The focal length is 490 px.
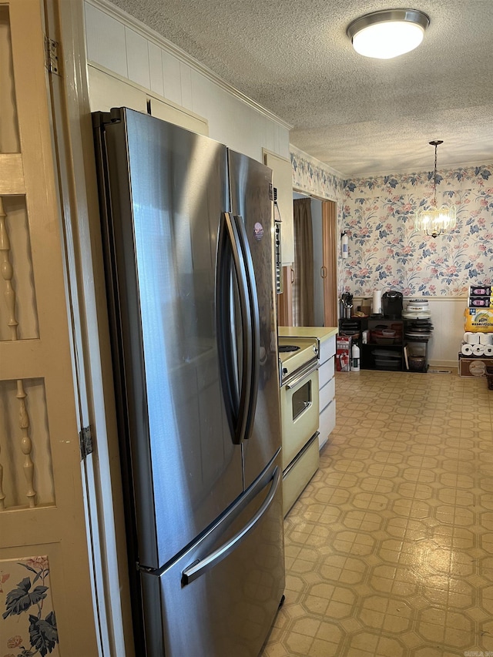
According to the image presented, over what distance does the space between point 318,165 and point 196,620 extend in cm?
473

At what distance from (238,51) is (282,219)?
131 centimetres

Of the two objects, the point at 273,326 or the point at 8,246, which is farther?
the point at 273,326

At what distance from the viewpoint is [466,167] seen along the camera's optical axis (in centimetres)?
568

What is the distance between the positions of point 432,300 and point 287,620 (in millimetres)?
4834

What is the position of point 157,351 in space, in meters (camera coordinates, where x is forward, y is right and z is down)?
(1.23, -0.22, 0.06)

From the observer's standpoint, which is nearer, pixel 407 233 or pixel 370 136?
pixel 370 136

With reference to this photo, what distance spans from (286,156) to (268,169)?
1.81 meters

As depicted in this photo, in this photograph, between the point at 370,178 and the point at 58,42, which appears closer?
the point at 58,42

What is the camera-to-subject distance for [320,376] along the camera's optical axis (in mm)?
3412

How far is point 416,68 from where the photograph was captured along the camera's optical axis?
93.2 inches

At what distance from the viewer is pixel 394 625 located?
6.33 ft

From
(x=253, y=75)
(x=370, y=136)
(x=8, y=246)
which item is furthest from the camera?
(x=370, y=136)

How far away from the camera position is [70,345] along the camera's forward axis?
3.67 feet

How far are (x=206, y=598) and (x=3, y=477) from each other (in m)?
0.70

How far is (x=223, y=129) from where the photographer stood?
258 centimetres

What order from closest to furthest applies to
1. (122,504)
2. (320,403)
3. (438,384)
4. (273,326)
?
(122,504) < (273,326) < (320,403) < (438,384)

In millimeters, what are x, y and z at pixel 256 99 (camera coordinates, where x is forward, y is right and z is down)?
(2809, 60, -1309)

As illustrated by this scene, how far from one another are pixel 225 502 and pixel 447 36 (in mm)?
2034

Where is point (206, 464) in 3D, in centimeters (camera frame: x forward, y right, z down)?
(142, -12, 39)

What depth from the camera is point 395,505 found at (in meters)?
2.83

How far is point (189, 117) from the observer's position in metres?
2.22

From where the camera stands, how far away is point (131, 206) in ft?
3.78
